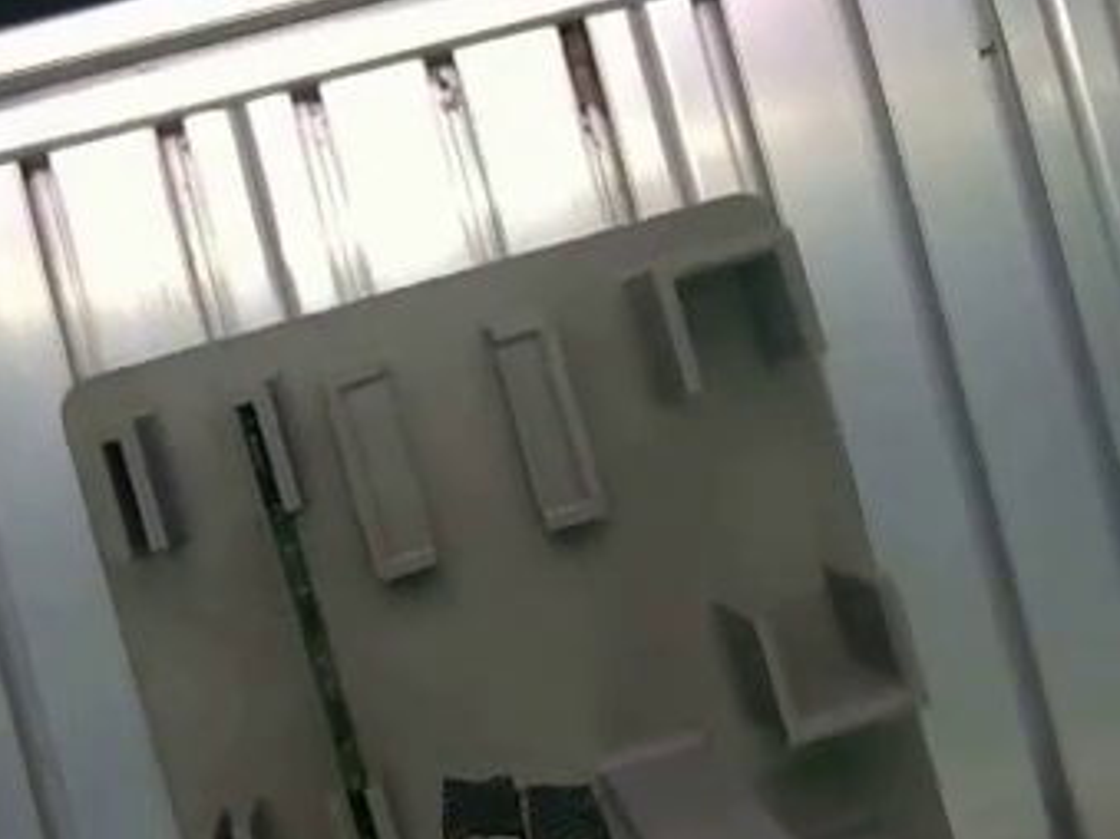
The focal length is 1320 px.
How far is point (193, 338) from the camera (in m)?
0.37
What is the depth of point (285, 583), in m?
0.36
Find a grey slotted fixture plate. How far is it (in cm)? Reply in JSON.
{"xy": [563, 480], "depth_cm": 35.7}
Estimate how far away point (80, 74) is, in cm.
37.8
